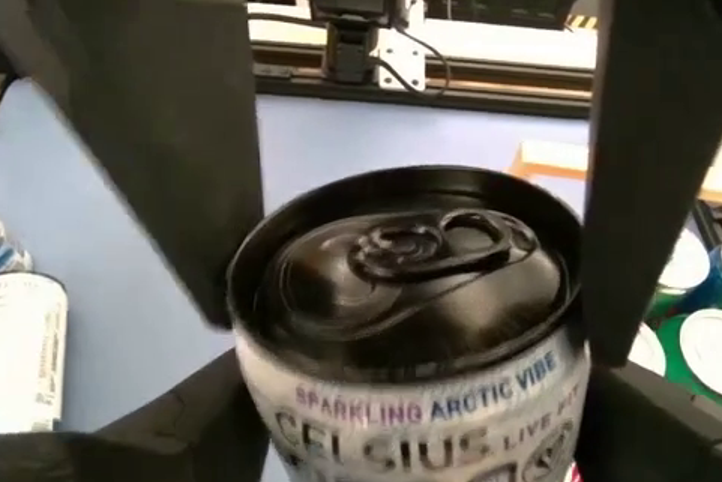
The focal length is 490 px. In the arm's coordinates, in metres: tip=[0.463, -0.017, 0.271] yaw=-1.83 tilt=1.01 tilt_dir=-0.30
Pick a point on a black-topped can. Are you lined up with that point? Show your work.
Black-topped can: pixel (413, 353)
Spot straight below the gripper: (419, 354)
Gap right in the image ≈ -0.008 m
Gap up in the image ≈ -0.021 m
Image right, in the arm's axes = (cos(yaw), sin(yaw)) = (cos(-1.83), sin(-1.83)) = (-0.256, -0.967)
Image up, in the arm's axes = (-sin(yaw), cos(yaw)) = (0.967, -0.256)
Move = gap right × image right + gap up × image up = -0.008 × (-0.256, -0.967) + (-0.021) × (0.967, -0.256) = (-0.018, 0.013) m
Target = tip + move = (0.463, -0.017) + (-0.018, 0.013) = (0.445, -0.004) m
Length of the move = √((-0.018)² + 0.013²) = 0.022 m
Lined up (within 0.02 m)? 0.022 ≥ 0.02, so no
